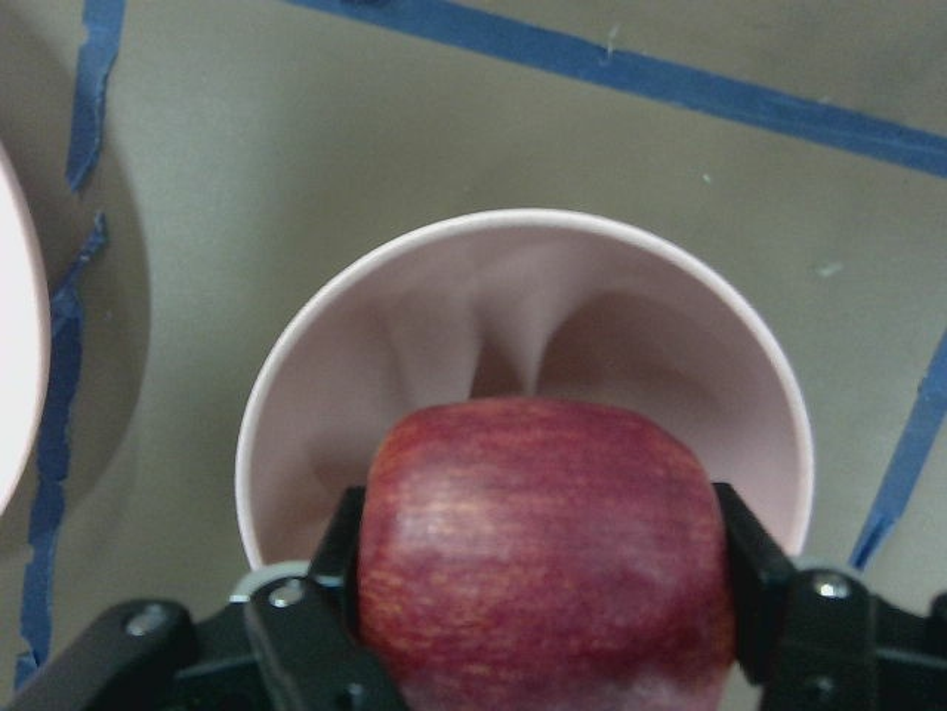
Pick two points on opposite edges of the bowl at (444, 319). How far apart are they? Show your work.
Physical span ≈ 10.7 cm
Opposite edges: (252, 392), (795, 378)
Span in the image = sqrt((795 - 252)^2 + (392 - 378)^2) = 543 px
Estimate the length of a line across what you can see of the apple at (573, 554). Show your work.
Physical span ≈ 6.6 cm
Opposite edges: (358, 554), (724, 554)
Span in the image = 724 - 358 = 366 px
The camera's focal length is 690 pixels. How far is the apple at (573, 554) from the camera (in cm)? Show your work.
Distance = focal length * physical span / span in the image = 690 * 6.6 / 366 = 12.4 cm
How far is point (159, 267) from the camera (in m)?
0.19
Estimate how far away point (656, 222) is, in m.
0.18
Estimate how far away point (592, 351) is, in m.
0.19
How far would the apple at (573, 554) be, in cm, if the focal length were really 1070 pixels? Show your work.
Distance = focal length * physical span / span in the image = 1070 * 6.6 / 366 = 19.3 cm
